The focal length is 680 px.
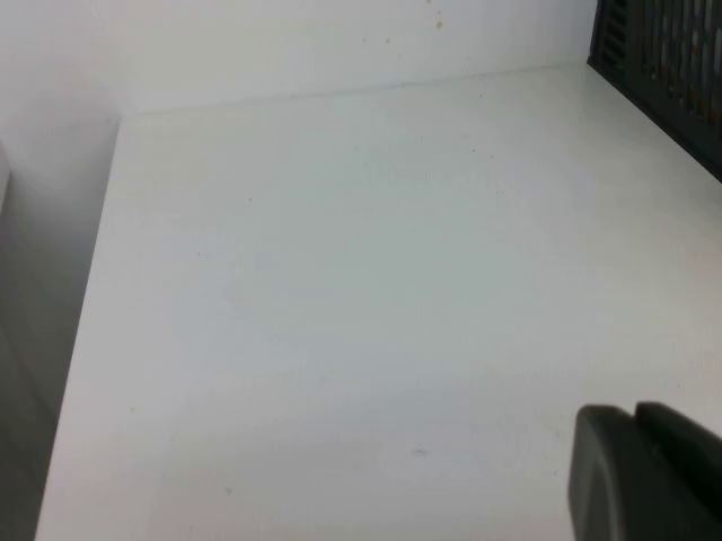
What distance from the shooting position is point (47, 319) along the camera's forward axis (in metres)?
0.669

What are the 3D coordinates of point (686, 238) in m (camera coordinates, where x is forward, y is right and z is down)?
(0.405, 0.194, -0.024)

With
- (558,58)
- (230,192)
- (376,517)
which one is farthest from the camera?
(558,58)

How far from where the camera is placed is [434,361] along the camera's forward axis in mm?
338

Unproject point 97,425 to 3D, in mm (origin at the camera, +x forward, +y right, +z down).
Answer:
(315, -119, 67)

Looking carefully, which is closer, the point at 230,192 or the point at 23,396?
the point at 230,192

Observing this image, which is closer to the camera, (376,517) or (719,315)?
(376,517)

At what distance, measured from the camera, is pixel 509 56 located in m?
0.589

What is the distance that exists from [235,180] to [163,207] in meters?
0.053

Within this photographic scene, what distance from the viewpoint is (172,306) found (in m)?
0.376

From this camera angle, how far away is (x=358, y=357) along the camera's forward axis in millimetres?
342

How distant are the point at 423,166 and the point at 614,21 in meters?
0.217

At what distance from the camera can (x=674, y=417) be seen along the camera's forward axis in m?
0.104

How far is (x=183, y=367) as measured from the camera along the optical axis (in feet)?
1.117

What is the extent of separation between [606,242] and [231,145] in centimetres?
27.5

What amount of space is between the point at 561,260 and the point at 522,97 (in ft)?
0.694

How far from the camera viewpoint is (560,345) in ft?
1.128

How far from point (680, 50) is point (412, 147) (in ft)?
0.639

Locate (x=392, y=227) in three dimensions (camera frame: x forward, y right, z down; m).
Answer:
(0.426, 0.022, -0.033)

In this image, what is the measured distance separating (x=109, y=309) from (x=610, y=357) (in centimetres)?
26.4

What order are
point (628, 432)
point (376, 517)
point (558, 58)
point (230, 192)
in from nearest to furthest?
point (628, 432) → point (376, 517) → point (230, 192) → point (558, 58)

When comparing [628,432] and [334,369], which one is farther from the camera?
[334,369]

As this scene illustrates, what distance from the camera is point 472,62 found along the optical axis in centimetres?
58.5
